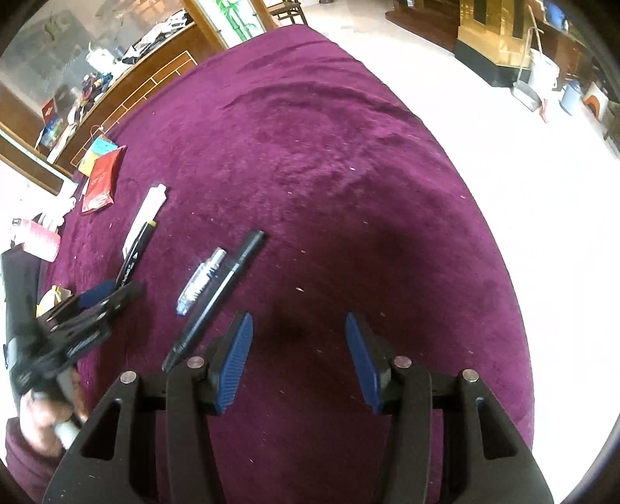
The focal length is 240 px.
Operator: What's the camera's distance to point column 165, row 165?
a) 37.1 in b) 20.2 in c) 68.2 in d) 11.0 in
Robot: d
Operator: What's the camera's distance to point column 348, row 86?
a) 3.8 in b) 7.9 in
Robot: b
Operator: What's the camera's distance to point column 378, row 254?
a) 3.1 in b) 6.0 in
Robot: b
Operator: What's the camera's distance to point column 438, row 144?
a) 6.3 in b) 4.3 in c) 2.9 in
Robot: a
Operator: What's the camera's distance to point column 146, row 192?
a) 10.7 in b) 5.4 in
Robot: a
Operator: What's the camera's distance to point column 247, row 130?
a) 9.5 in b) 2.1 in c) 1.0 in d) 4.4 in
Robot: a
